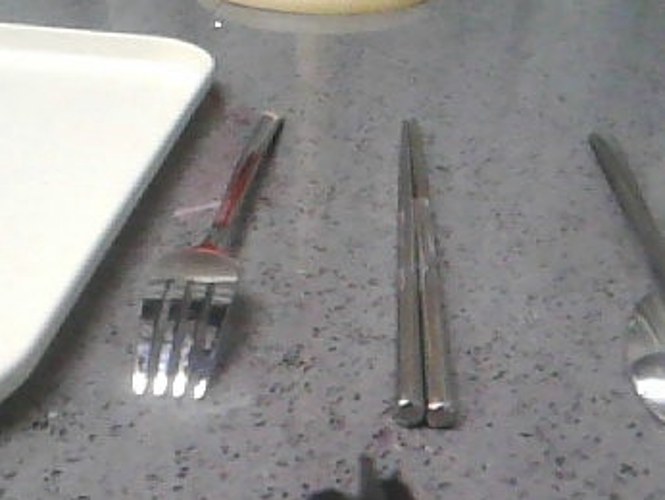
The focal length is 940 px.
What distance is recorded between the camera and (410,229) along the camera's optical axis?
0.998 feet

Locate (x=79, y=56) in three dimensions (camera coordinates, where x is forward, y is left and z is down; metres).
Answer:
(0.428, 0.112, -0.085)

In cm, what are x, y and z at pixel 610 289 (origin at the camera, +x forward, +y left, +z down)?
(28.1, -8.3, 1.2)

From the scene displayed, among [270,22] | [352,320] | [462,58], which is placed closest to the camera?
[352,320]

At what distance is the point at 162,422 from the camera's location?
0.221m

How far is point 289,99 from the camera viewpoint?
1.342ft

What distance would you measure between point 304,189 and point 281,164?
0.077 feet

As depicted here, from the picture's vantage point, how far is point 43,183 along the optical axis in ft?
1.067

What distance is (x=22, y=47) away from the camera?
0.431 metres

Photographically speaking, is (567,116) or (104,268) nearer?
(104,268)

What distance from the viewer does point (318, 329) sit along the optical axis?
0.843 ft

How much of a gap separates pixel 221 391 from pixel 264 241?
0.078 metres

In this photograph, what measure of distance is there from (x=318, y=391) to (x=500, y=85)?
0.793 feet

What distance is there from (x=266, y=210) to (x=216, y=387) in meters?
0.098

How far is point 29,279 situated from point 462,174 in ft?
0.521

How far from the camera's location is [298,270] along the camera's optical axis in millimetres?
285

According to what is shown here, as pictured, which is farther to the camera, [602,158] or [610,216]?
[602,158]

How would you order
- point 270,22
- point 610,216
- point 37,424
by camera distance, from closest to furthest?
point 37,424
point 610,216
point 270,22

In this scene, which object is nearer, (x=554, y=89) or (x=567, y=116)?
(x=567, y=116)

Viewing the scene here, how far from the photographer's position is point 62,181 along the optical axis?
0.327 m

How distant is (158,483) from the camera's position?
0.203 meters

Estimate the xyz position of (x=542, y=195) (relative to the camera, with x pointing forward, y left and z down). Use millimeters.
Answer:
(337, -75, -19)

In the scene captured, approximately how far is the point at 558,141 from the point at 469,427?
0.613 ft
